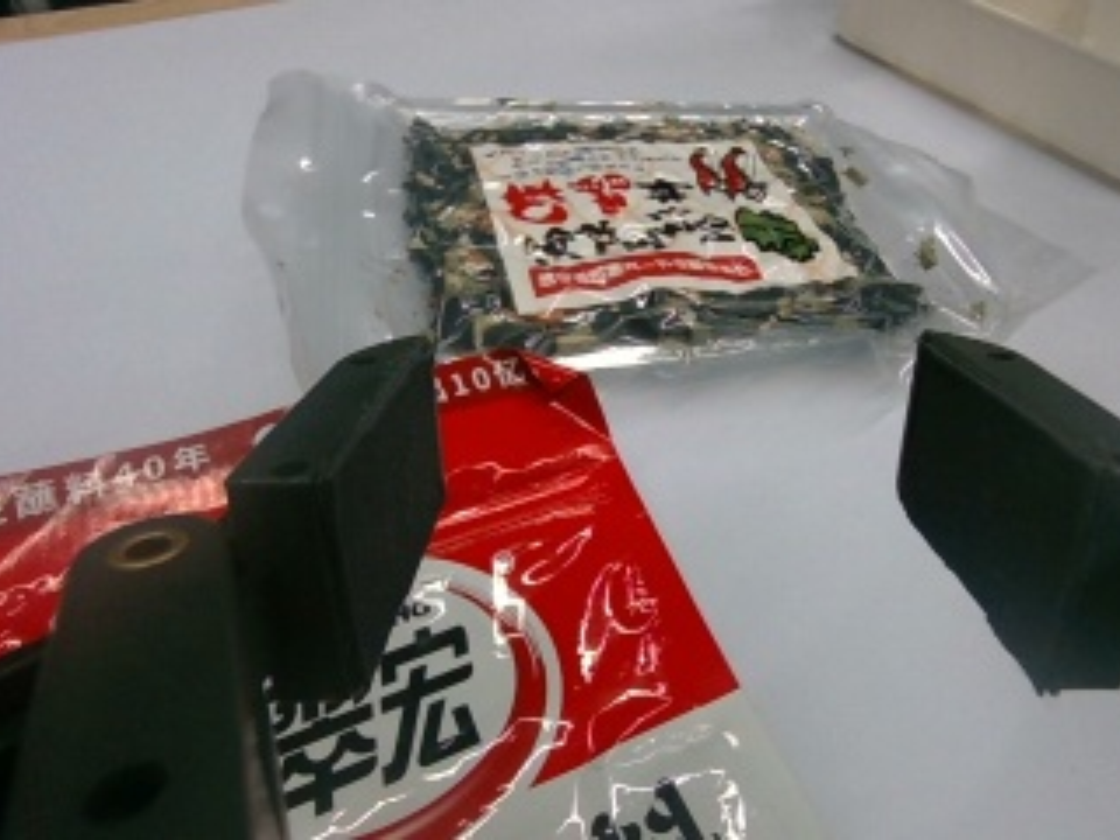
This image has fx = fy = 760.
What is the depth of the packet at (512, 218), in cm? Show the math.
True size ≈ 26.9 cm
Edges: (250, 229), (974, 201)
Apparent size = sqrt((974 - 250)^2 + (229 - 201)^2) = 725 px
Depth = focal length * true size / apparent size = 760 * 26.9 / 725 = 28.2 cm
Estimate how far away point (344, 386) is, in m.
0.092
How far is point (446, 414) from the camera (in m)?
0.188
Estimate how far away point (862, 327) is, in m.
0.247
